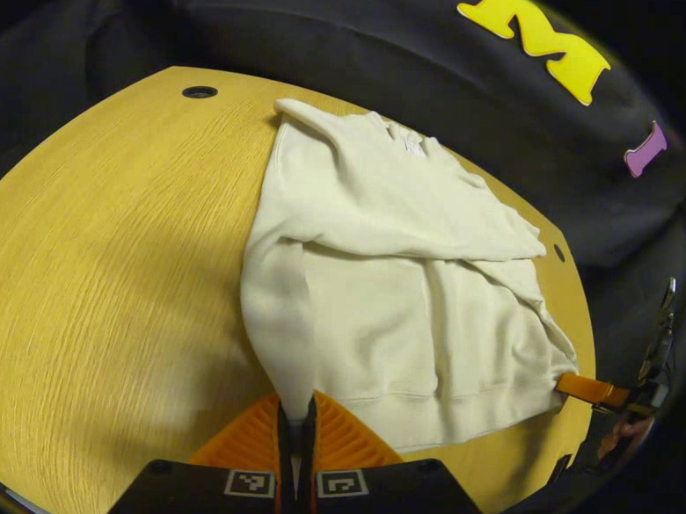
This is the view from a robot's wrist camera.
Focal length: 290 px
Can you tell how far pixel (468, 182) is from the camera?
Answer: 45.7 centimetres
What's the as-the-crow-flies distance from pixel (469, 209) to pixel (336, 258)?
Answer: 25.5 centimetres
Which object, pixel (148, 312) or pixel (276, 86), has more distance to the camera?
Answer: pixel (276, 86)
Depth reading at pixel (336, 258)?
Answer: 24.7 centimetres
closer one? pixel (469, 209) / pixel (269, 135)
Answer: pixel (269, 135)
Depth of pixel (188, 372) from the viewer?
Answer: 15.3 centimetres
